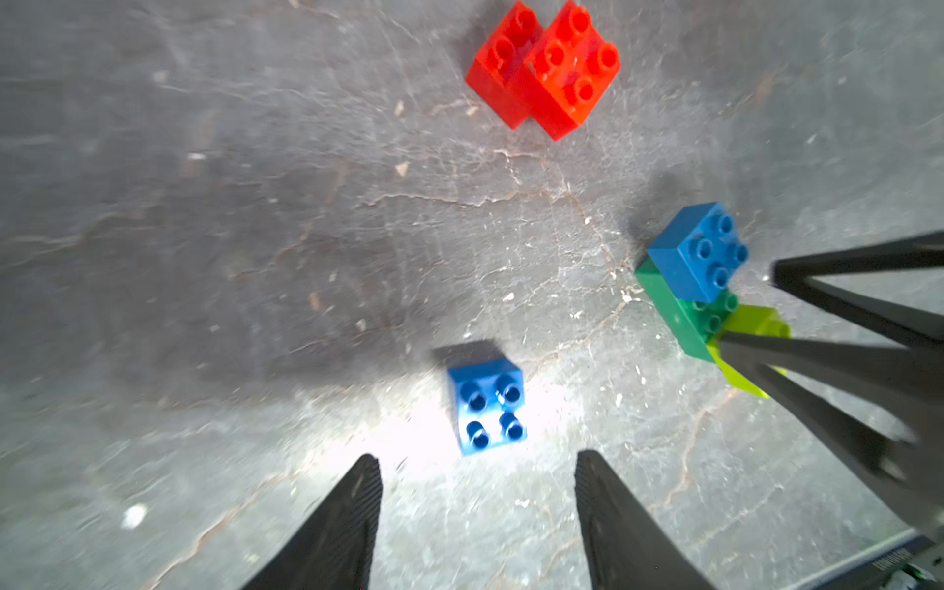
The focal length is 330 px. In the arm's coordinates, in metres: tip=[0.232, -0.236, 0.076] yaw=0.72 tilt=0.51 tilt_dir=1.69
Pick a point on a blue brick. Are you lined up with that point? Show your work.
Blue brick: pixel (696, 252)
Going straight down, the gripper lands at: (432, 391)
Gap right in the picture ~ 0.116 m
Gap up in the picture ~ 0.062 m
Picture right, in the arm's axes = (cos(yaw), sin(yaw)) = (cos(0.72), sin(0.72)) = (0.752, 0.659)
Picture up, in the arm's axes = (-sin(yaw), cos(yaw)) = (-0.659, 0.752)
Move = gap right * picture right + gap up * picture up = 0.116 * (0.752, 0.659) + 0.062 * (-0.659, 0.752) = (0.046, 0.123) m
Target = tip + move = (0.232, -0.236) + (0.046, 0.123) = (0.278, -0.113) m
Length of the move = sqrt(0.046**2 + 0.123**2) = 0.131 m
Lined up (within 0.02 m)? 0.131 >= 0.02, so no
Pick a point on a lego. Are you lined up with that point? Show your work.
Lego: pixel (693, 318)
Going straight down, the gripper lands at: (432, 391)
Gap right in the picture ~ 0.138 m
Gap up in the picture ~ 0.030 m
Picture right, in the arm's axes = (cos(yaw), sin(yaw)) = (cos(0.72), sin(0.72)) = (0.752, 0.659)
Picture up, in the arm's axes = (-sin(yaw), cos(yaw)) = (-0.659, 0.752)
Move = gap right * picture right + gap up * picture up = 0.138 * (0.752, 0.659) + 0.030 * (-0.659, 0.752) = (0.084, 0.114) m
Target = tip + move = (0.232, -0.236) + (0.084, 0.114) = (0.316, -0.122) m
Length of the move = sqrt(0.084**2 + 0.114**2) = 0.142 m
Lined up (within 0.02 m)? 0.142 >= 0.02, so no
